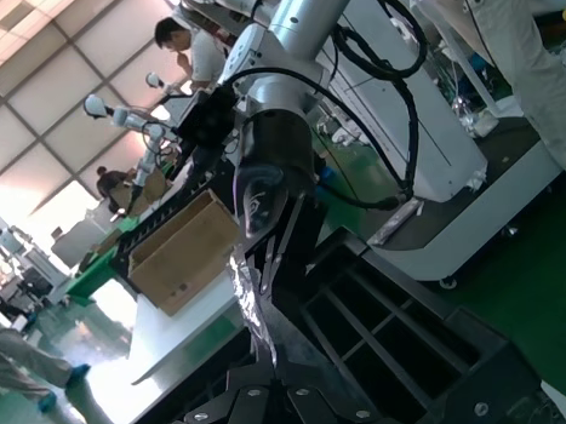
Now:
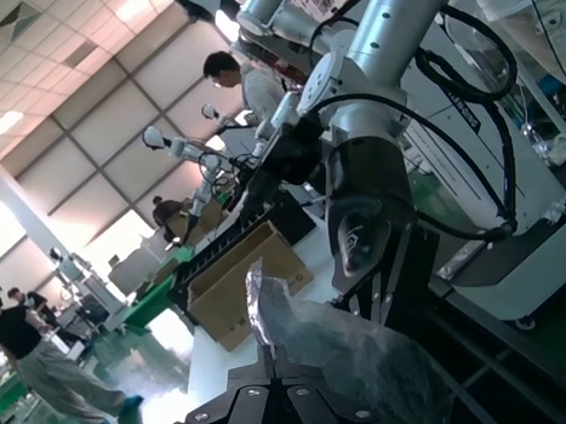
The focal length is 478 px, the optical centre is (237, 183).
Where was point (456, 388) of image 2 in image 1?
[365, 335]
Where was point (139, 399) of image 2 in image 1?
[86, 368]
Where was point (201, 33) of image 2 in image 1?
out of view
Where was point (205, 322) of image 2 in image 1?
[146, 290]
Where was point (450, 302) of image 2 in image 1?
[365, 259]
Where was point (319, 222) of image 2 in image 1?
hidden
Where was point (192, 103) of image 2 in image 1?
[136, 71]
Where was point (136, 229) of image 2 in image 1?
[80, 200]
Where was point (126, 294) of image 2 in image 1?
[70, 267]
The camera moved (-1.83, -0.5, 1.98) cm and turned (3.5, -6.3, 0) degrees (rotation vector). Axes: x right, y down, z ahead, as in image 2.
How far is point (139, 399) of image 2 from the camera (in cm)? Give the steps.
Same point in image 1: (86, 368)
Lens distortion: small
With the camera's turn undone = (86, 368) rotated by (-3.5, 6.3, 0) degrees = (139, 397)
Disparity in y = 397 - 399 = -2 px, too small to triangulate
Depth ≈ 379.7 cm
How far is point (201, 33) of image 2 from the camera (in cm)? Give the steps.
Same point in image 1: out of view, so can't triangulate
Depth ≈ 691.3 cm
